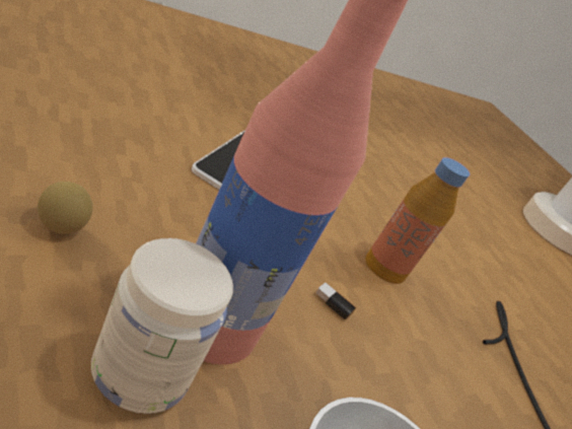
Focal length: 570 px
camera range to the bottle at 417,222	57 cm
true distance the ball at 65,207 to the jar at 160,325	17 cm
the ball at 65,207 z distance from camera	44 cm
viewer distance to the jar at 160,325	32 cm
distance between the surface at 237,276 and the bottle at 417,222	25 cm
greater camera distance (the surface at 532,154, the surface at 251,256)	The surface at 532,154
the surface at 185,366 camera depth	35 cm
